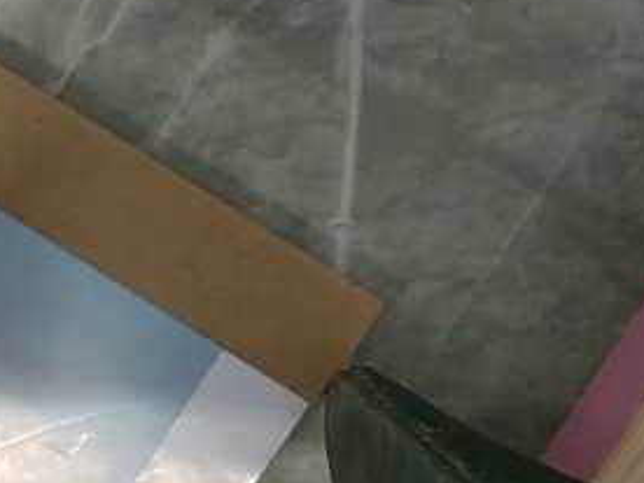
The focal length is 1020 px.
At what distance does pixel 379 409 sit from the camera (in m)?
0.125

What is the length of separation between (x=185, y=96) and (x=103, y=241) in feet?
0.085

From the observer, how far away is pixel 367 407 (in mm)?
129

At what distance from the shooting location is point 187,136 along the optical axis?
15.1 cm

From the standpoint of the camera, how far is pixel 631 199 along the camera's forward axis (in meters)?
0.151

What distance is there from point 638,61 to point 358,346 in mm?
55

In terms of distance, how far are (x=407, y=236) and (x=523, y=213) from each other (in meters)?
0.016

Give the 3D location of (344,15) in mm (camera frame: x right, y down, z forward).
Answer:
(2, -32, 146)

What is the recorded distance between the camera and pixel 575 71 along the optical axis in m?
0.147

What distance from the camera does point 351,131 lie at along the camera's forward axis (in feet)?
0.493

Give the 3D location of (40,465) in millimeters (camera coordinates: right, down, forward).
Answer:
(-47, 38, 166)

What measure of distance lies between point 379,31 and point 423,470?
0.065 metres

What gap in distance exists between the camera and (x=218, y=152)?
15.2 centimetres

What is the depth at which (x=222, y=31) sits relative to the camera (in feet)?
0.483

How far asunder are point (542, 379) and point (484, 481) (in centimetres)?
6.0

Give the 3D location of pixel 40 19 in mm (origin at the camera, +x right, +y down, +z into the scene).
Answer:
(-42, -33, 148)

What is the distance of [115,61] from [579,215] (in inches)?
2.74

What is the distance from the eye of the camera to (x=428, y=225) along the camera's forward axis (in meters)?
0.153
